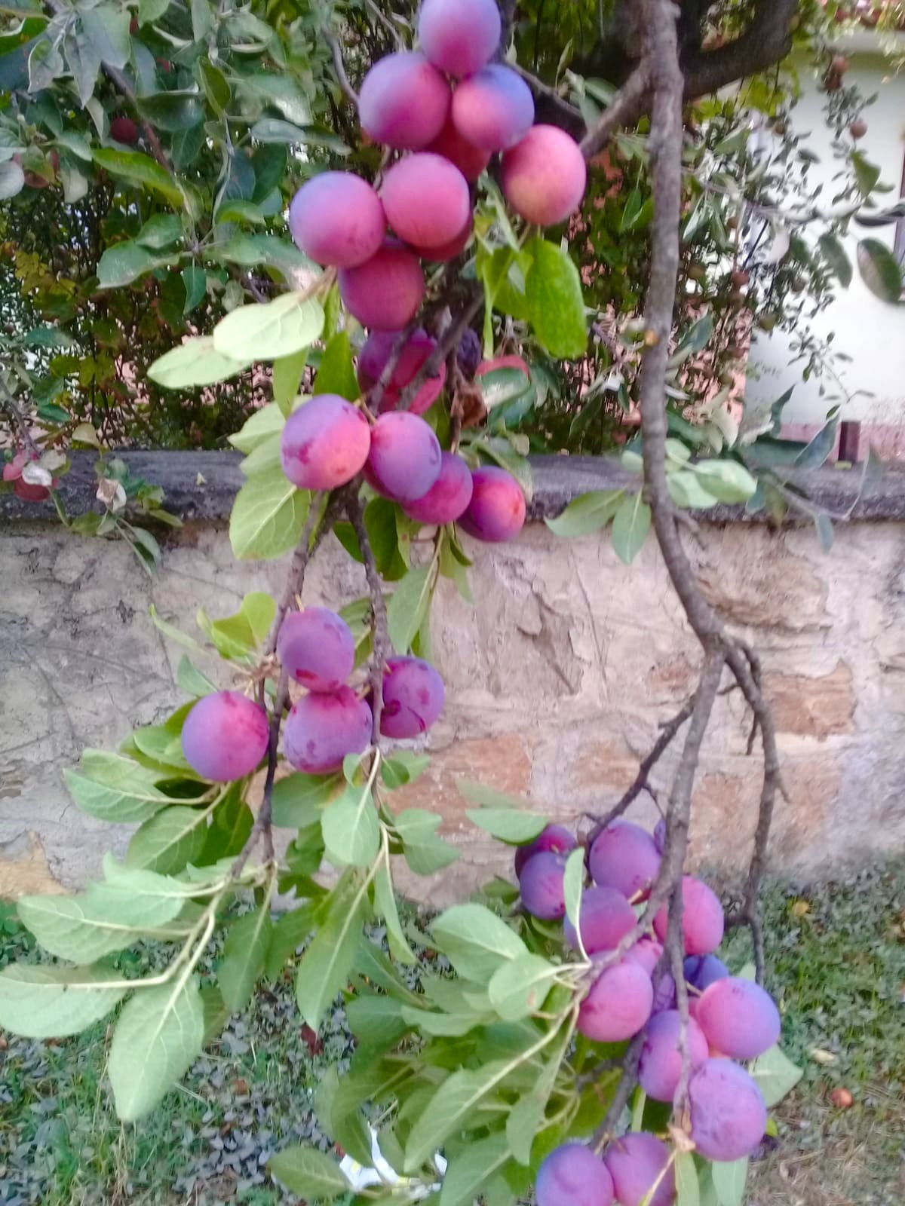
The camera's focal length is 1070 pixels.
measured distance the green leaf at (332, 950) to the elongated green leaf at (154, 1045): 8 cm.
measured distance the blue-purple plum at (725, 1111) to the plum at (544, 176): 38 cm.
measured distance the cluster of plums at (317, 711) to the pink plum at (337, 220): 20 cm.
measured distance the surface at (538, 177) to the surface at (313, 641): 21 cm.
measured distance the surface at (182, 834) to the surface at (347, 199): 28 cm.
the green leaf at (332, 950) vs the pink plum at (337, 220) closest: The pink plum.
